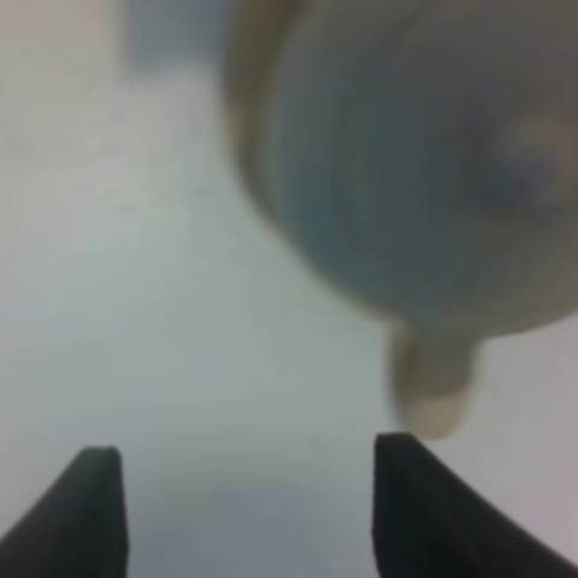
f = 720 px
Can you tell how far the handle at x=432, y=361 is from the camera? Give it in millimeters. around 214 mm
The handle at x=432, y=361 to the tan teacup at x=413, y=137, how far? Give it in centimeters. around 6.7 cm
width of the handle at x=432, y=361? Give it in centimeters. around 2.3 cm
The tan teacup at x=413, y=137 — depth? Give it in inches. around 7.4 in
